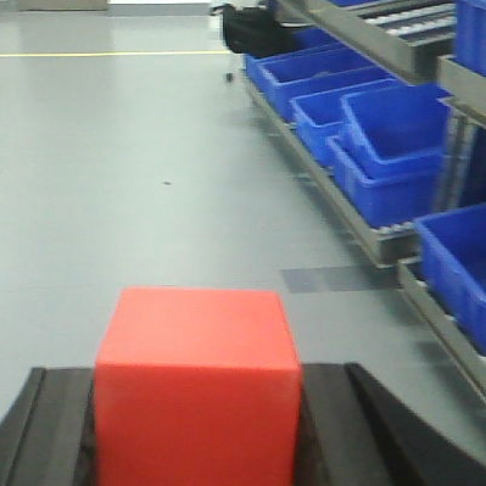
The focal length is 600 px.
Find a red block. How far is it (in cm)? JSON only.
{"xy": [197, 385], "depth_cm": 10.3}
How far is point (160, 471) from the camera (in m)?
0.107
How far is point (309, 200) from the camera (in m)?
2.357
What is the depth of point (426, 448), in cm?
8.8
